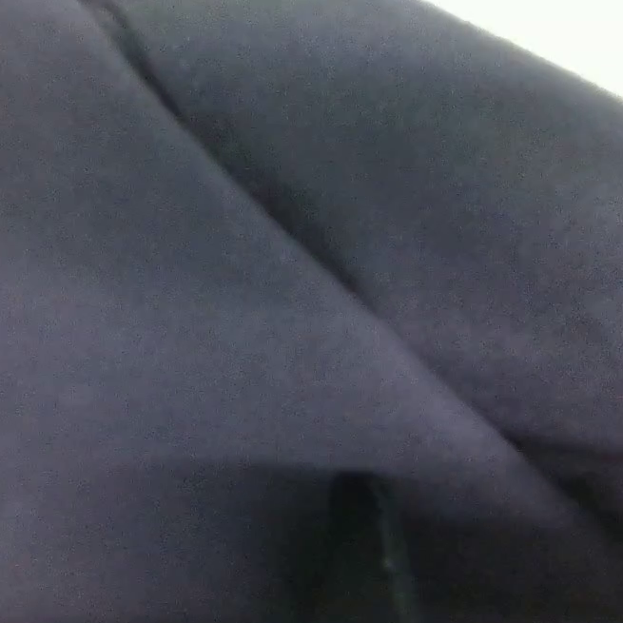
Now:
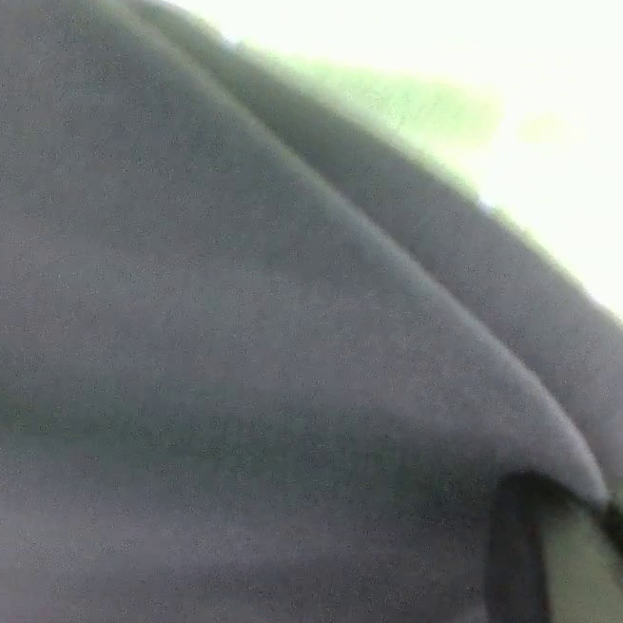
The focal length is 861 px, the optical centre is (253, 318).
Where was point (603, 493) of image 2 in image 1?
on the gripper
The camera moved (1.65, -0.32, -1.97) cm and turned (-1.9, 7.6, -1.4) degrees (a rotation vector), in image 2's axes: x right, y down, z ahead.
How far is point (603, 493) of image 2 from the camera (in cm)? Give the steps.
Same point in image 1: it moves with the camera, so can't triangulate
Depth: about 10.3 cm
